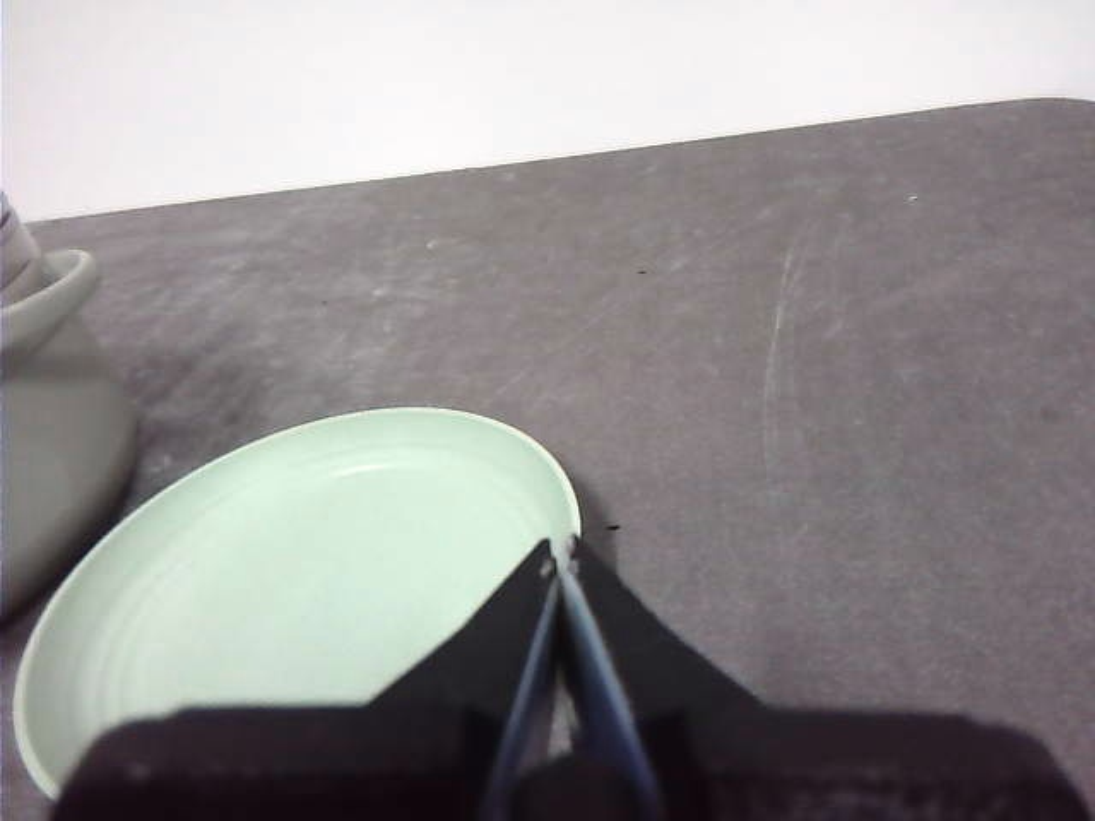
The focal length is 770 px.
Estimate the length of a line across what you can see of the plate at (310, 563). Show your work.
Real size ≈ 19.9 cm
Edge pixels: (22, 657), (572, 490)
Size in pixels = √((572 - 22)² + (657 - 490)²) = 575 px
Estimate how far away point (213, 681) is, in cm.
27.2
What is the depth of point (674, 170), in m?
0.674
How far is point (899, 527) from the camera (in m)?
0.287
